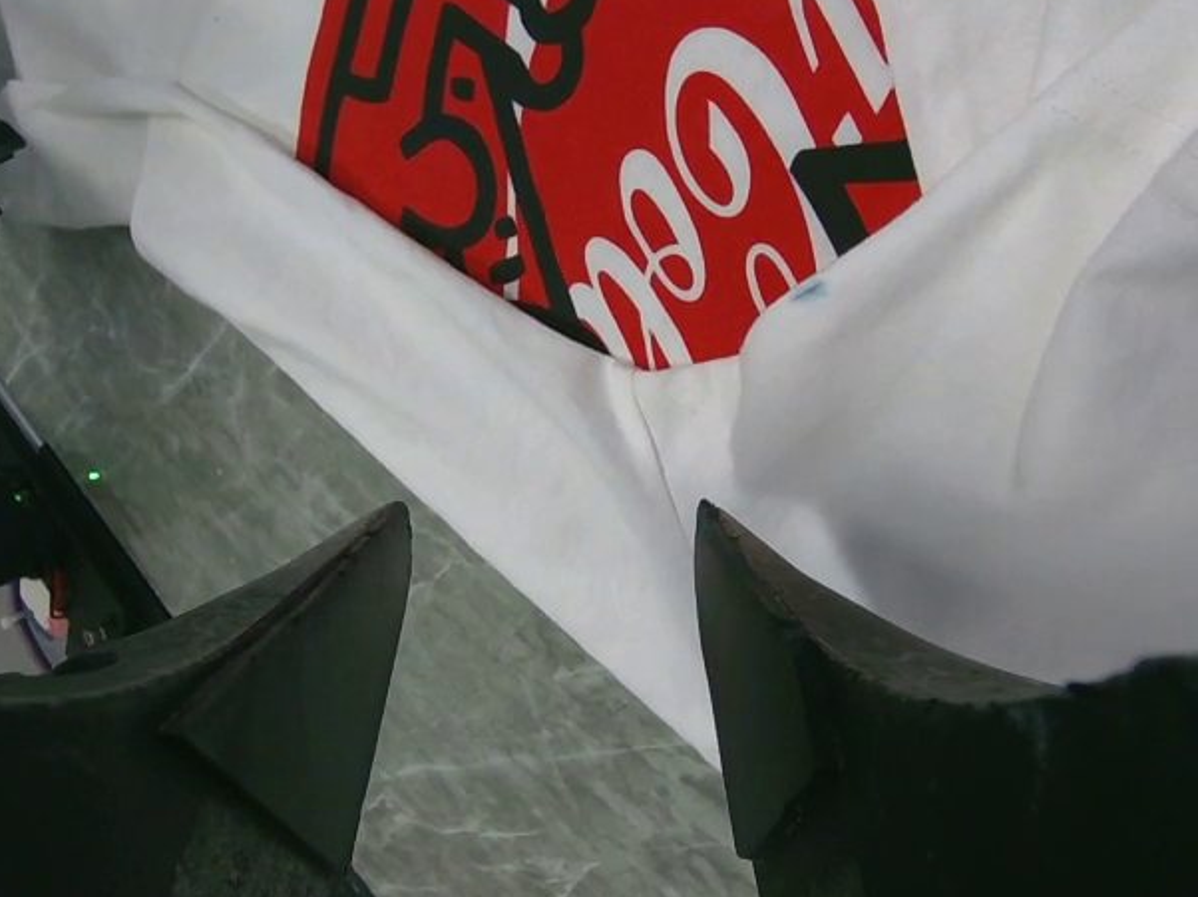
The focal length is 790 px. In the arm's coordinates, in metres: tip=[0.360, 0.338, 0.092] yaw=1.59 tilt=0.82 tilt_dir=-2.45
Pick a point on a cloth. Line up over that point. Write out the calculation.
Cloth: pixel (952, 412)
Spot straight below the gripper: (707, 435)
Gap right in the image ~ 0.057 m
Gap up in the image ~ 0.014 m
Image right, in the arm's axes = (cos(yaw), sin(yaw)) = (cos(1.59), sin(1.59)) = (-0.019, 1.000)
Image up, in the arm's axes = (-sin(yaw), cos(yaw)) = (-1.000, -0.019)
Move = gap right * image right + gap up * image up = 0.057 * (-0.019, 1.000) + 0.014 * (-1.000, -0.019) = (-0.015, 0.057) m
Goal = tip + move = (0.360, 0.338) + (-0.015, 0.057) = (0.345, 0.395) m
Length of the move = sqrt((-0.015)**2 + 0.057**2) = 0.059 m
Already lined up (within 0.02 m)? 0.059 >= 0.02, so no
